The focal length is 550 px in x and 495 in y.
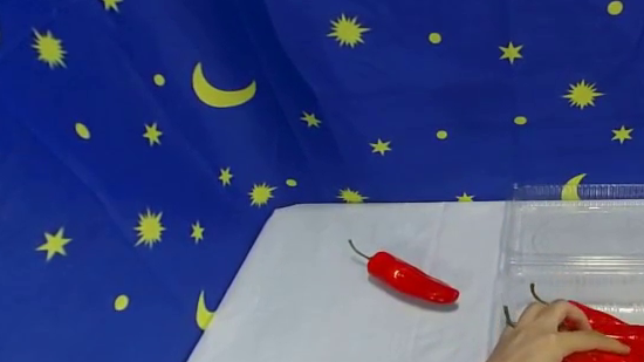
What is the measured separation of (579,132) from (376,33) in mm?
266

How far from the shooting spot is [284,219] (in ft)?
2.684

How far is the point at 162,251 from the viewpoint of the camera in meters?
0.617

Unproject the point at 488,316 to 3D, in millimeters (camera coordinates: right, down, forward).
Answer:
(177, 166, 579)

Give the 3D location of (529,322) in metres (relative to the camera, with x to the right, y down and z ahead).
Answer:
(0.172, 0.134, 0.441)

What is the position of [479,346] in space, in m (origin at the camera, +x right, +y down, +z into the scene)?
(0.161, 0.194, 0.556)

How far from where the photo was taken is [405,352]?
1.893ft

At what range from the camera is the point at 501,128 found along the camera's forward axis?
25.41 inches

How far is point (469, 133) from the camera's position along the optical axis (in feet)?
2.179

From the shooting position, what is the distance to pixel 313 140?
730mm

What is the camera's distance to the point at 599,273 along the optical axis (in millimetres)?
569

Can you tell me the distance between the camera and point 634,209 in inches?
24.77

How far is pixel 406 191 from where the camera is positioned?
76.8cm
